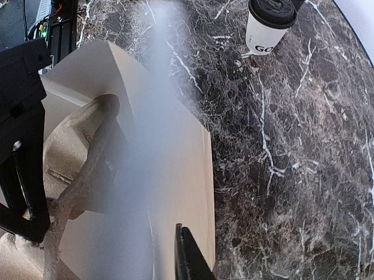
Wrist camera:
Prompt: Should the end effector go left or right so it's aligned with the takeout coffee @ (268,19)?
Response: right

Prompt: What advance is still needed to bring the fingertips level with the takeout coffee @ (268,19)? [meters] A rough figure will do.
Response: approximately 0.30 meters

